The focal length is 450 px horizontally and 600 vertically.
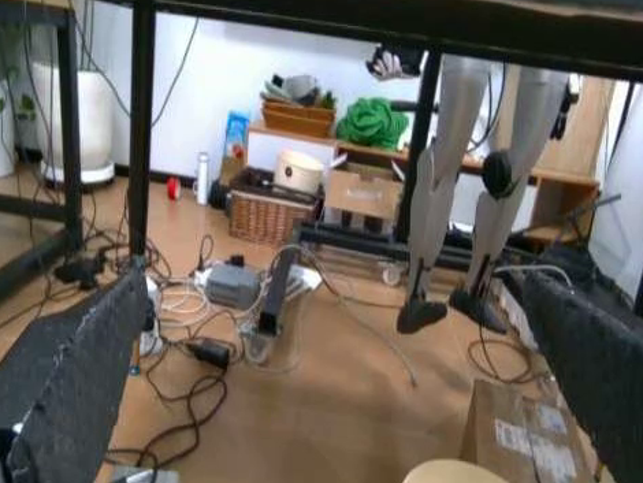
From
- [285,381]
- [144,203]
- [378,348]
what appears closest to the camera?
[144,203]

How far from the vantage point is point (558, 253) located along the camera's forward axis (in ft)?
7.314

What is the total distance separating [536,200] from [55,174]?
2569mm

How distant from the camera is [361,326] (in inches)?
65.67

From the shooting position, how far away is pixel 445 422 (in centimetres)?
127.3

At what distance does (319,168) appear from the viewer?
220.4 cm

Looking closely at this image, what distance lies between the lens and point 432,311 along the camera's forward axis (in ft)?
3.942

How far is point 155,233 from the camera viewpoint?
2.111 metres

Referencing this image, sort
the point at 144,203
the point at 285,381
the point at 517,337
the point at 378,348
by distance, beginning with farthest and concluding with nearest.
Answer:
the point at 517,337
the point at 378,348
the point at 285,381
the point at 144,203

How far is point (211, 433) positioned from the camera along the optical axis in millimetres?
1072

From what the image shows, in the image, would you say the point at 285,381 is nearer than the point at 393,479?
No

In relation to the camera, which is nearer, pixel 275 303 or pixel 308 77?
pixel 275 303

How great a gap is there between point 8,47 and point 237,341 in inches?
79.24

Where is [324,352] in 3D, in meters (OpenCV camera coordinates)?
(0.012, 0.278, 1.468)

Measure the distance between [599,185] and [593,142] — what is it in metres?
0.164

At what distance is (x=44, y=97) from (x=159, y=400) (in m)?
1.786

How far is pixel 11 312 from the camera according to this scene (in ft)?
4.402

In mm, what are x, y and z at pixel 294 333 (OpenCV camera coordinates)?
(-93, 241, 1536)

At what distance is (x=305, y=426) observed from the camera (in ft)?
3.784

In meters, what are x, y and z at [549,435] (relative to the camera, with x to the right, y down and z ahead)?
(0.456, 0.293, 0.898)

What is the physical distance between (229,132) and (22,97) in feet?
3.784

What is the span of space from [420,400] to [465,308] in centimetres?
25.7
